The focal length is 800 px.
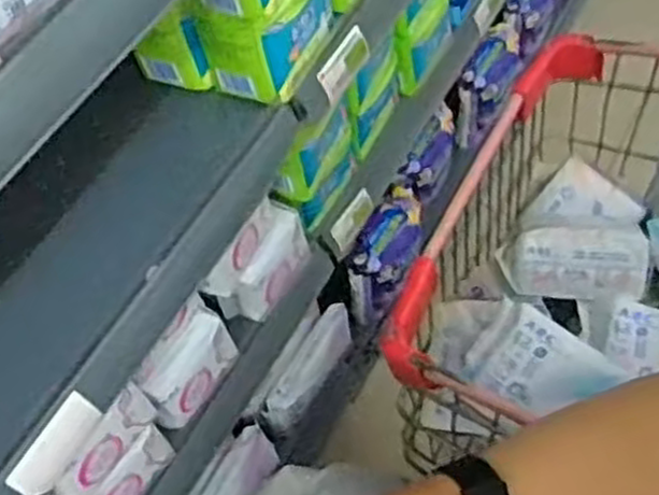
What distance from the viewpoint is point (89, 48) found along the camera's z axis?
19.78 inches

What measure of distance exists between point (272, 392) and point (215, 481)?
12.7cm

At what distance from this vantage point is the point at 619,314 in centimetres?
60.7

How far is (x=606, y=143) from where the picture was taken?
764 mm

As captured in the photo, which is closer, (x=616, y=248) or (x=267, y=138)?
(x=616, y=248)

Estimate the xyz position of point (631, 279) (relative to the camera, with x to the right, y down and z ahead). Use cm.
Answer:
(23.9, 2.5, 62.2)

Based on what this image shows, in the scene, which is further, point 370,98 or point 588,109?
point 370,98

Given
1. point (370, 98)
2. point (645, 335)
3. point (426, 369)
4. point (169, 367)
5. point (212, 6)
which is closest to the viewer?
point (426, 369)

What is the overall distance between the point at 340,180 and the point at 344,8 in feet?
0.758

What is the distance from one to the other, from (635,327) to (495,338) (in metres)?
0.120

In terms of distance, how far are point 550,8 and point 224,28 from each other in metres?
0.878

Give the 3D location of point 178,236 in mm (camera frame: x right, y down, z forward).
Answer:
(-127, -9, 681)

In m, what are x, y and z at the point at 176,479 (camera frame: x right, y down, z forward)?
(-0.163, 0.248, 0.860)

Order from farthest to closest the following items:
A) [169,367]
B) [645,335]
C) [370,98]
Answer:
[370,98] → [169,367] → [645,335]

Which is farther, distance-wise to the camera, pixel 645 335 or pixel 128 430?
pixel 128 430

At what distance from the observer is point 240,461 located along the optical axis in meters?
0.982

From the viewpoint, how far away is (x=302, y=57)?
0.752m

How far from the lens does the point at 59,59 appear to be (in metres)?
0.490

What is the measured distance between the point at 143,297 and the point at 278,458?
46.4 cm

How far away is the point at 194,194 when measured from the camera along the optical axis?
686 millimetres

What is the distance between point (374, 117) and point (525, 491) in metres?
0.629

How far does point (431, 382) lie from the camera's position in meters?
0.539

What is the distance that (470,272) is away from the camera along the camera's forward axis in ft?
2.296
